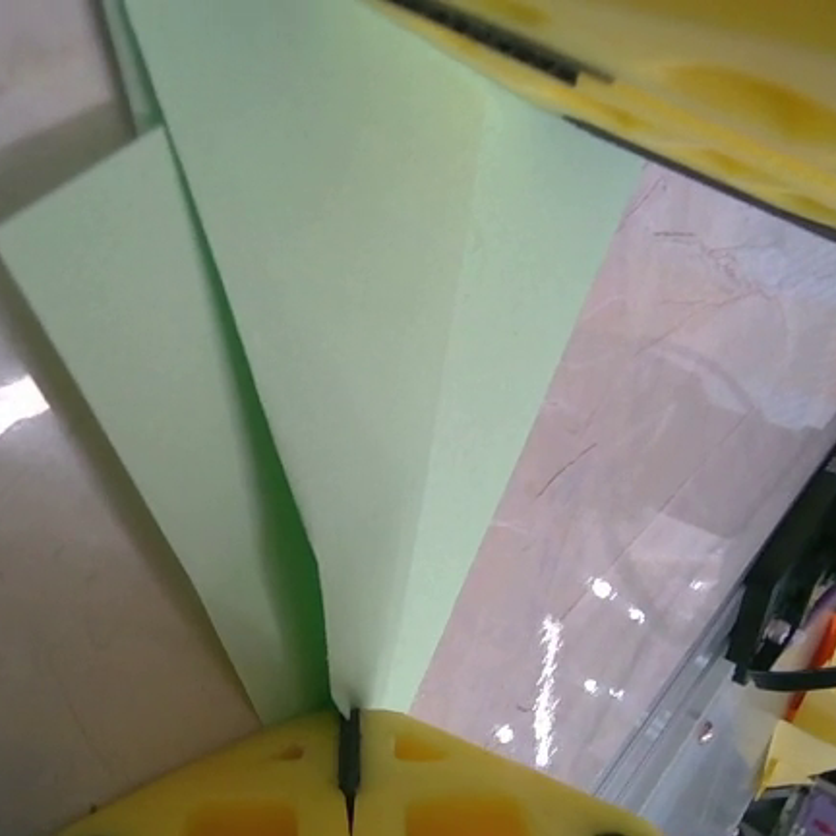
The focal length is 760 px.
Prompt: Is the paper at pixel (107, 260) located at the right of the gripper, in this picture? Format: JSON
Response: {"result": false}

